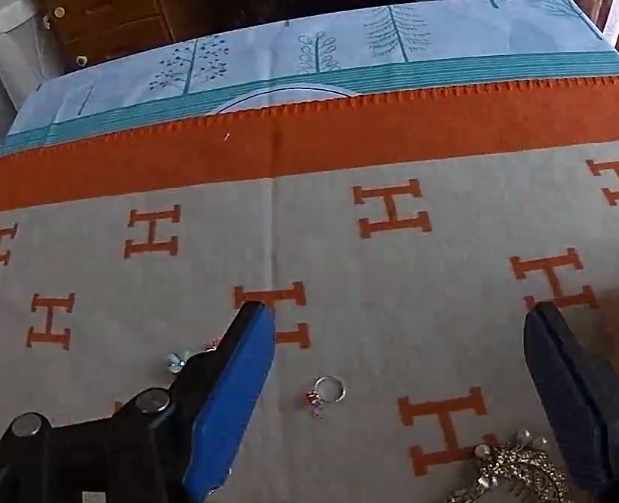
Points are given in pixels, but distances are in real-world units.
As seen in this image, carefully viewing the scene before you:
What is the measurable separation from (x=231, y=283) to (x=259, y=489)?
129 mm

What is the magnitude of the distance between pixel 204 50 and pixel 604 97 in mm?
397

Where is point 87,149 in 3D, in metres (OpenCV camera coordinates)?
(-0.213, -0.087, 0.395)

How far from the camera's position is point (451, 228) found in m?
0.29

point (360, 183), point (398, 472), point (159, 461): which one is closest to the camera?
point (159, 461)

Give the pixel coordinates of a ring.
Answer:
(327, 391)

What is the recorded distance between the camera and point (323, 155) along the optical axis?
34.0 cm

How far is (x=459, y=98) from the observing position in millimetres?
347

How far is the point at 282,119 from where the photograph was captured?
36.7 centimetres

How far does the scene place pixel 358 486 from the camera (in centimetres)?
22.1

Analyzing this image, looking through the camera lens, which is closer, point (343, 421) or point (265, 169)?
point (343, 421)

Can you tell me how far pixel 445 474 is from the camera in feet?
0.70

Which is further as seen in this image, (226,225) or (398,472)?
(226,225)

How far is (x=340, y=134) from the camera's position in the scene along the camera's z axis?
0.35 metres

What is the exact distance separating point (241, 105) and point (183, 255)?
0.15 meters

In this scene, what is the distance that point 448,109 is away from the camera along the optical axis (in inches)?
13.54

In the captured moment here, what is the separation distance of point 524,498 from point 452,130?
0.26 meters

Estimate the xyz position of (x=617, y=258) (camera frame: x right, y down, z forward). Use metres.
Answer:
(0.196, 0.010, 0.252)
